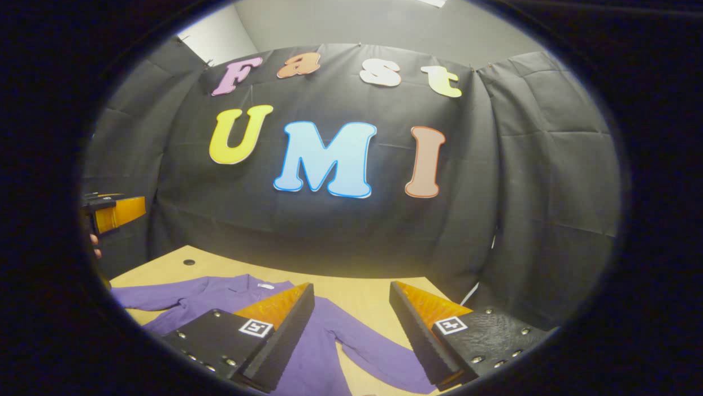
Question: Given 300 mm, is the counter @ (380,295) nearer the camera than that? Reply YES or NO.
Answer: NO

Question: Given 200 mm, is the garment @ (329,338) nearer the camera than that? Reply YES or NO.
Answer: NO

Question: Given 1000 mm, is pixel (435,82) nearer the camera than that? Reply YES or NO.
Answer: YES

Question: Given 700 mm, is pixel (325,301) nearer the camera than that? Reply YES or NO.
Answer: YES

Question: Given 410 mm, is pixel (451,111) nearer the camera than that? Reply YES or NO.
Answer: NO

